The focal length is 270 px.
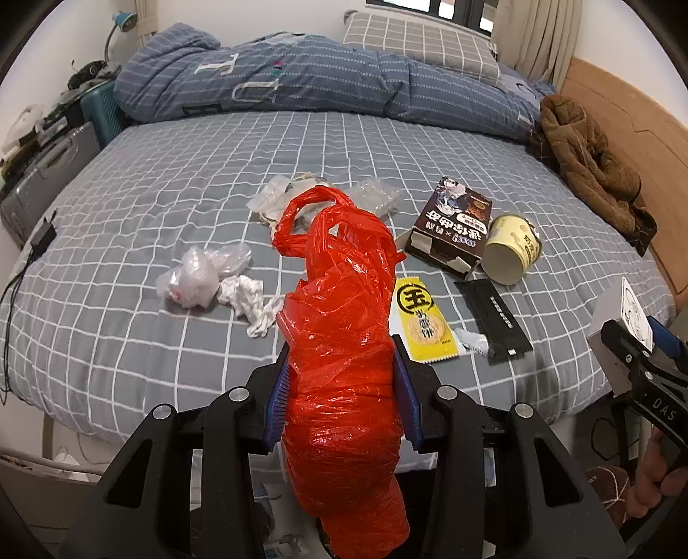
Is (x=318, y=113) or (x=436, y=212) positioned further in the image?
(x=318, y=113)

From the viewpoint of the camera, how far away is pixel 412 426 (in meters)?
0.07

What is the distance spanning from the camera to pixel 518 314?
0.28m

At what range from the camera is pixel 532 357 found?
0.24 metres

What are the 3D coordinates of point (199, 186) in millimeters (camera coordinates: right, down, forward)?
(-248, -167, 392)

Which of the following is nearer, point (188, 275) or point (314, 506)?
point (314, 506)

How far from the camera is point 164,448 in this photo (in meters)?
0.05

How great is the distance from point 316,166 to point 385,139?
251mm

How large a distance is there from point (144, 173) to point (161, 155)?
9.8 centimetres

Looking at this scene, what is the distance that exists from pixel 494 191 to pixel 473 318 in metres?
0.36

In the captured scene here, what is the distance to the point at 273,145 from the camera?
513mm

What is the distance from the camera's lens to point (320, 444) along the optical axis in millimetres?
79

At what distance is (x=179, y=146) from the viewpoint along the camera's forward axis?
0.52 meters

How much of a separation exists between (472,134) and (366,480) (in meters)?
1.00

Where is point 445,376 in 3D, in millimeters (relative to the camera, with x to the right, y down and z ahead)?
(98, 88, 224)

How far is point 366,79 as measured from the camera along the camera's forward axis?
0.60m

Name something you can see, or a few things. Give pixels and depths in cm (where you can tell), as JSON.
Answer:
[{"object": "brown jacket", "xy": [589, 163]}, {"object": "brown carton", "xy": [452, 224], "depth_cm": 30.4}, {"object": "wooden headboard", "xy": [628, 142]}, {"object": "grey suitcase", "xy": [38, 181]}, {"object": "yellow paper cup", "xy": [511, 249], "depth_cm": 26.7}, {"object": "yellow snack wrapper", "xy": [424, 323], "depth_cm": 25.4}]

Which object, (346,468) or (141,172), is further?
(141,172)
